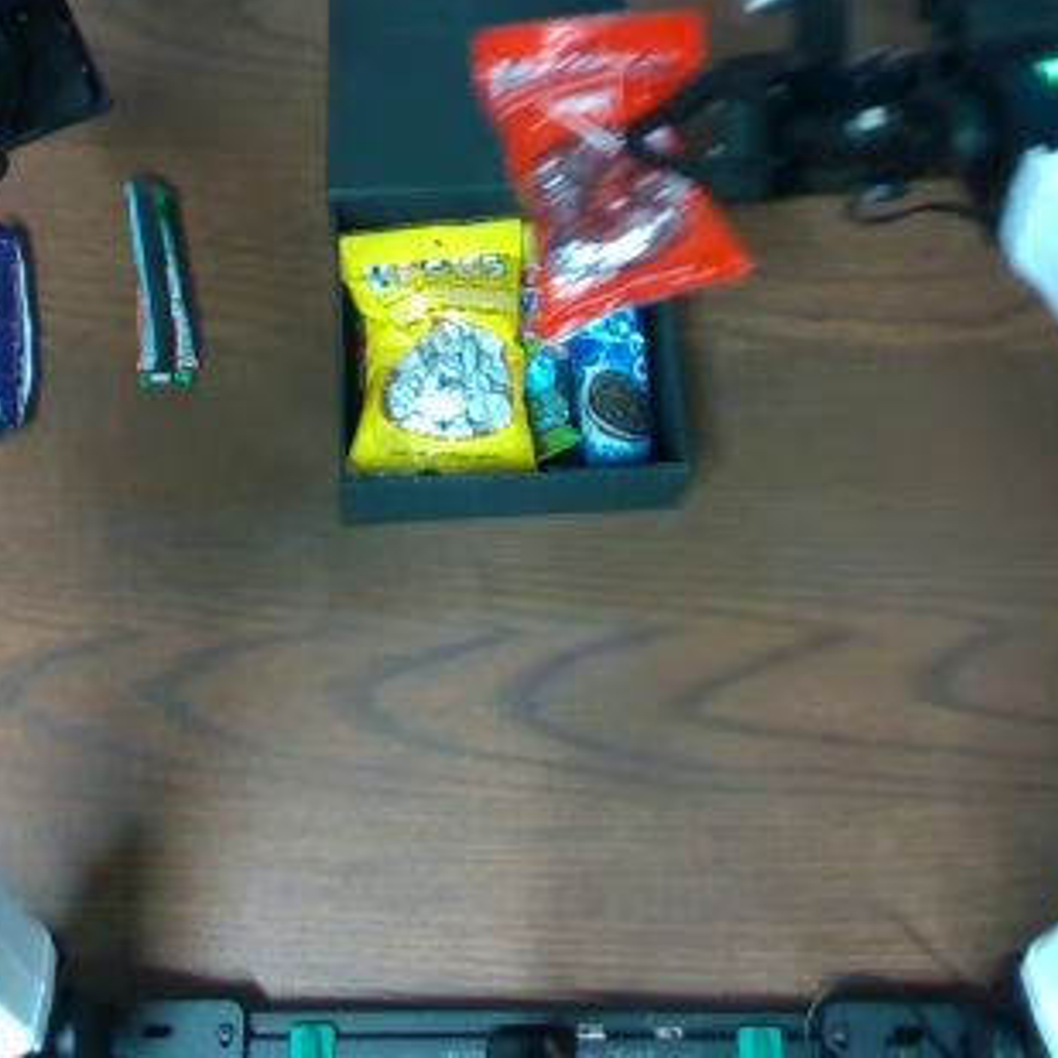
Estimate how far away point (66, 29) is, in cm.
75.0
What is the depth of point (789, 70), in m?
0.70
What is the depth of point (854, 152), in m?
0.69
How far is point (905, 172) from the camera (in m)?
0.69
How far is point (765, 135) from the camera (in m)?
0.69
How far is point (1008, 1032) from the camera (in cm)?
69.8
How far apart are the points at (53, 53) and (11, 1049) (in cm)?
44.2
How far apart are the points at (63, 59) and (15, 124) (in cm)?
3.8
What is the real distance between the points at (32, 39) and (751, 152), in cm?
33.7
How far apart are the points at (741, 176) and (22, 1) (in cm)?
34.2
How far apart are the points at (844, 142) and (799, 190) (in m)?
0.03
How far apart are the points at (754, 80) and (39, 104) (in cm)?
33.1
